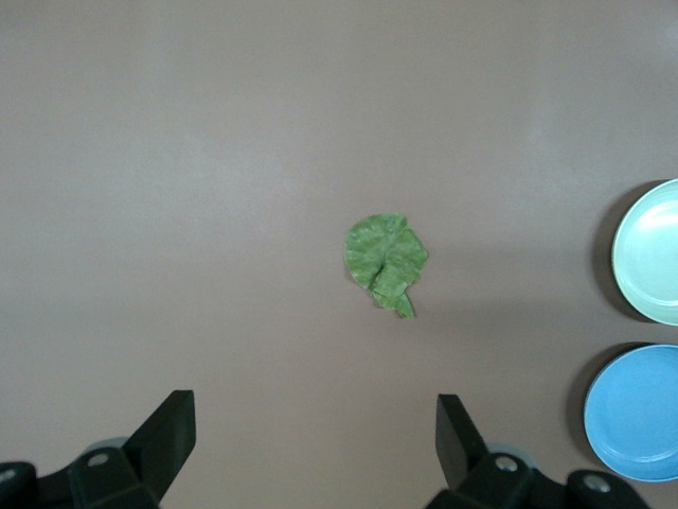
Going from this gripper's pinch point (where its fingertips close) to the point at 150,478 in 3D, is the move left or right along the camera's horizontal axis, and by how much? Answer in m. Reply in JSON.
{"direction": "left", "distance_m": 0.045}

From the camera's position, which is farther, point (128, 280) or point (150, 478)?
point (128, 280)

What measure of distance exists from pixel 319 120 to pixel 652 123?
448mm

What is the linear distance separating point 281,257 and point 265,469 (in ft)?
1.03

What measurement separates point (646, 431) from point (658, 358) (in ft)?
0.35

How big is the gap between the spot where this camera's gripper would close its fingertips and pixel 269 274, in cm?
42.3

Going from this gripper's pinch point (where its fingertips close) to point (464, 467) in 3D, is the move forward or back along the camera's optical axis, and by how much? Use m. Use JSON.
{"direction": "back", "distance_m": 0.048}

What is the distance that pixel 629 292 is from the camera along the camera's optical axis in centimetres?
55.0

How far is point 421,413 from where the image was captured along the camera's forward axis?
0.59 metres

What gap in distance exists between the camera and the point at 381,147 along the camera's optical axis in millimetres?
557

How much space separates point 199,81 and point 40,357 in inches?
18.00

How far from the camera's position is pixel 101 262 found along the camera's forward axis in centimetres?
57.6

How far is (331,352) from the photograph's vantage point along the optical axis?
58.5 cm

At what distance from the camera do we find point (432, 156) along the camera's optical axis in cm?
55.7

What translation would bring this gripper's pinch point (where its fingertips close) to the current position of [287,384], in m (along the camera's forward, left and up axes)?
(0.426, 0.068, -0.118)

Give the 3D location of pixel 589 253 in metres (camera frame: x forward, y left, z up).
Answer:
(0.566, -0.343, 0.007)

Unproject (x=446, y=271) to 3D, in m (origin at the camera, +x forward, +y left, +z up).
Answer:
(0.572, -0.145, -0.018)

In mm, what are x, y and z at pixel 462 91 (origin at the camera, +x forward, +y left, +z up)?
(548, -161, 224)

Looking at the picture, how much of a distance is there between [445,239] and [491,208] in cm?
7.5

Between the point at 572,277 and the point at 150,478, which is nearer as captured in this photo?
the point at 150,478

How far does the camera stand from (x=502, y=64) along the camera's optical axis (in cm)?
54.4

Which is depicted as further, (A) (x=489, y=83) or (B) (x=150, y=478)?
(A) (x=489, y=83)

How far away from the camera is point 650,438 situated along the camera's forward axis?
583 millimetres

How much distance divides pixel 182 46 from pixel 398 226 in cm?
37.9

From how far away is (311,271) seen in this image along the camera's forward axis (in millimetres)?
574
